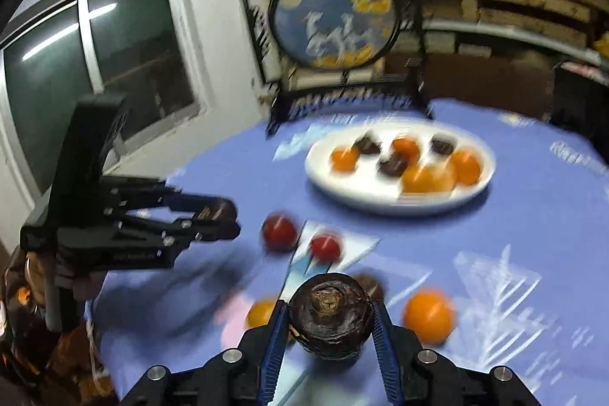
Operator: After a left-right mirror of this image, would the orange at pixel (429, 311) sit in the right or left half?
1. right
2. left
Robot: 2
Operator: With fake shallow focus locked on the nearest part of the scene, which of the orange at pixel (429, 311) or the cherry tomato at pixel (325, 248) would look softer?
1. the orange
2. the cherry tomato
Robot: 2
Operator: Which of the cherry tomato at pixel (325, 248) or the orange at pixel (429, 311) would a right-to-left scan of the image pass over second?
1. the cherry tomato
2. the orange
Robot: 1
